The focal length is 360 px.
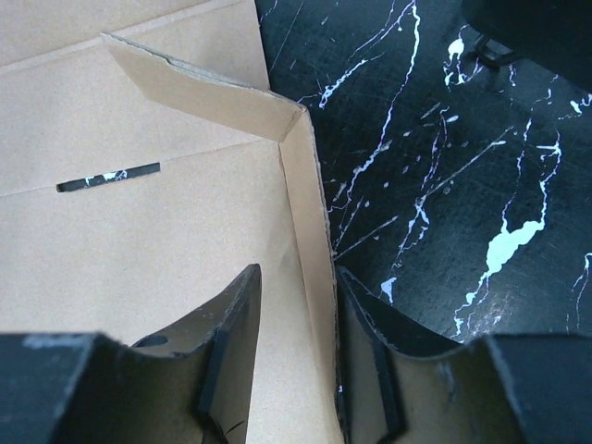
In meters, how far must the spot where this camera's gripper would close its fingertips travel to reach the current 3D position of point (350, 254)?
0.029

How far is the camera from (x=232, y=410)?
8.3 cm

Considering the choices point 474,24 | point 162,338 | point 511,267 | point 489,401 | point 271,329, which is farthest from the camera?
point 271,329

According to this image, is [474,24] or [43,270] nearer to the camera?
[474,24]

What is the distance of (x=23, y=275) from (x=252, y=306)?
15.9cm

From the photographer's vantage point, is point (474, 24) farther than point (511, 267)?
No

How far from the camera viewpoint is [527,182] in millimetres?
148

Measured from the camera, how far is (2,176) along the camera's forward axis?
0.193 metres

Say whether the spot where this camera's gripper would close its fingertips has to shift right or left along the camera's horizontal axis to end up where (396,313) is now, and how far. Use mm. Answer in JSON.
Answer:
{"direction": "right", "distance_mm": 27}

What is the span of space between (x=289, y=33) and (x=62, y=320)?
18.8 cm

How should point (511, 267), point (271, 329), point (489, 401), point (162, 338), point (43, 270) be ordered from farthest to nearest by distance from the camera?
point (43, 270)
point (271, 329)
point (511, 267)
point (162, 338)
point (489, 401)

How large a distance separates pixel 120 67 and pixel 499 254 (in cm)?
19.4

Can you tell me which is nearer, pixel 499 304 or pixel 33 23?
pixel 499 304

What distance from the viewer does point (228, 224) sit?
0.565 ft

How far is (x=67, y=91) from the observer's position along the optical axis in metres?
0.181

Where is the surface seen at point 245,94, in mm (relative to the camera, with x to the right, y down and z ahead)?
(-21, -50, 139)

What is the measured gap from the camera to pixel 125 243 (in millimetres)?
183

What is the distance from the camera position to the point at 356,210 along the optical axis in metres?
0.162

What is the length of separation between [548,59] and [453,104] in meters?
0.037

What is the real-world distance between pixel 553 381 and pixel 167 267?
0.568ft

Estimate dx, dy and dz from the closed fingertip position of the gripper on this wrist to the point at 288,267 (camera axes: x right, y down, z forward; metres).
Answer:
(-0.004, 0.000, 0.020)

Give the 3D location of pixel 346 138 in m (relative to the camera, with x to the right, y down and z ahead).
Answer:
(0.021, -0.039, 0.159)

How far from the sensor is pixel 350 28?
0.155 metres

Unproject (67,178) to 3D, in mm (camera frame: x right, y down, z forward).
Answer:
(-120, -25, 186)

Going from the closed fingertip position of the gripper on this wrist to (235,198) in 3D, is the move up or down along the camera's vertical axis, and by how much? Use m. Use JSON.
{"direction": "up", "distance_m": 0.032}

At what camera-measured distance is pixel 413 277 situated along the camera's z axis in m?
0.160

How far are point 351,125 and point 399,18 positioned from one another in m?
0.048
